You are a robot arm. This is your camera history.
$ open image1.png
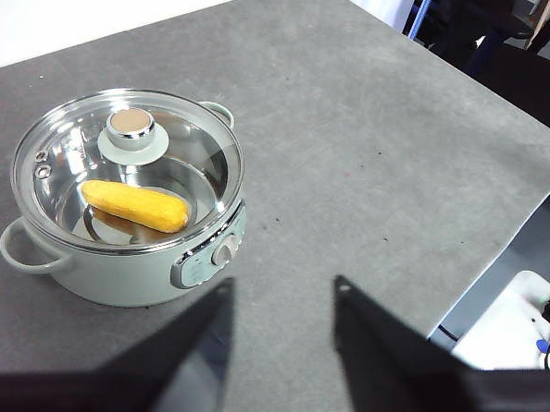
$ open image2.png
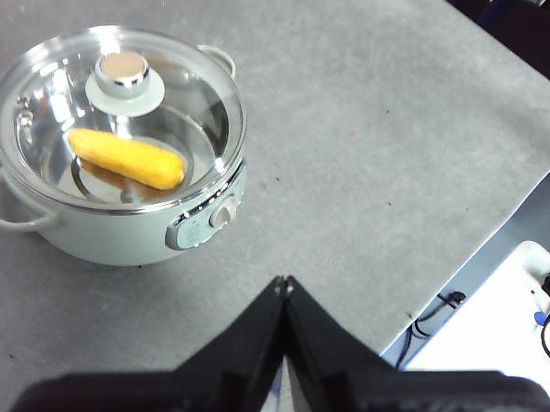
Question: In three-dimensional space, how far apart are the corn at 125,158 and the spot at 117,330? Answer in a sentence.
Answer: In the real scene, the corn at 125,158 and the spot at 117,330 are separated by 185 mm, point to point.

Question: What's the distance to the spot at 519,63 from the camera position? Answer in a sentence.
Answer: From where the picture was taken, the spot at 519,63 is about 832 mm away.

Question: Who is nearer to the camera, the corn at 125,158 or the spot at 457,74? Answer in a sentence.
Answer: Out of the corn at 125,158 and the spot at 457,74, closest to the camera is the corn at 125,158.

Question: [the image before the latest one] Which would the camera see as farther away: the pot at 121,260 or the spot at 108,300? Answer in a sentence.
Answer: Measured from the camera, the farther of the pot at 121,260 and the spot at 108,300 is the spot at 108,300.

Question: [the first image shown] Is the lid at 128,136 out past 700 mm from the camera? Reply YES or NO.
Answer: NO

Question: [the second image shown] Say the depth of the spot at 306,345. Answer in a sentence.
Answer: Looking through the camera, the spot at 306,345 is about 88 mm away.

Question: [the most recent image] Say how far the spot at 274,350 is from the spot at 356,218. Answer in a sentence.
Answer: The distance separating the spot at 274,350 and the spot at 356,218 is roughly 485 mm.

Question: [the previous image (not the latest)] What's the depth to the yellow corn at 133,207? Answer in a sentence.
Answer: The distance between the camera and the yellow corn at 133,207 comes out to 497 mm.

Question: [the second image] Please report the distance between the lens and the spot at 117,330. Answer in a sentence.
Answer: From where the picture was taken, the spot at 117,330 is about 454 mm away.

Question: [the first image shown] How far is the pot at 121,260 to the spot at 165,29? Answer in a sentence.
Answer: The segment joining the pot at 121,260 and the spot at 165,29 has a length of 631 mm.

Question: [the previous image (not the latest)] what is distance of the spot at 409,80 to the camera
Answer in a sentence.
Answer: The estimated depth of the spot at 409,80 from the camera is 885 mm.

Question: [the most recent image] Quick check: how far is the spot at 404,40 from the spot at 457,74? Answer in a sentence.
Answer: From the spot at 404,40 to the spot at 457,74 it is 119 mm.

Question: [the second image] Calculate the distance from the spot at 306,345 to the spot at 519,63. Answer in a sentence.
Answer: The spot at 306,345 and the spot at 519,63 sit about 940 mm from each other.

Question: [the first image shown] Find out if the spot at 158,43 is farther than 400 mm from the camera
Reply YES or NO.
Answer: YES

